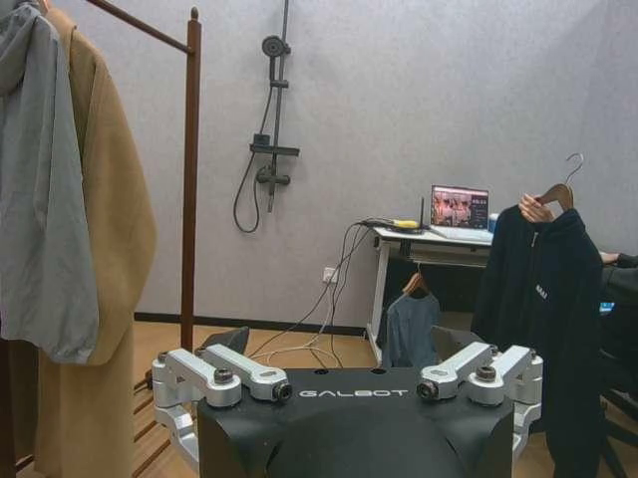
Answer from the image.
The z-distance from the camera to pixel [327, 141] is 2.29 m.
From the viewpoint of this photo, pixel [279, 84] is 2.14 m away.
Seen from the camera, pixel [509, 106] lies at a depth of 2.30 m.
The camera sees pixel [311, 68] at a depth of 2.21 m.
